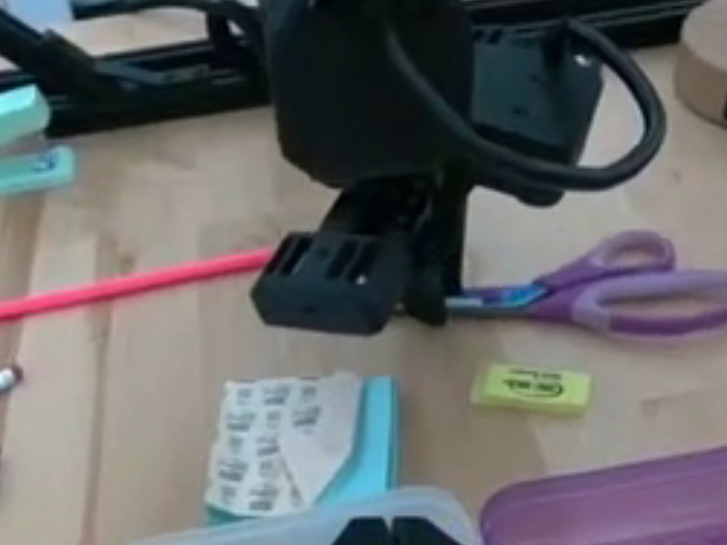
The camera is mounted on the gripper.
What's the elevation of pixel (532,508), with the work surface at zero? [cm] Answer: Pixel (532,508) is 2.1 centimeters above the work surface.
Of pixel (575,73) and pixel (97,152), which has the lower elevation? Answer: The one that's lower is pixel (97,152).
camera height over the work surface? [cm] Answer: The camera is 30.1 centimeters above the work surface.
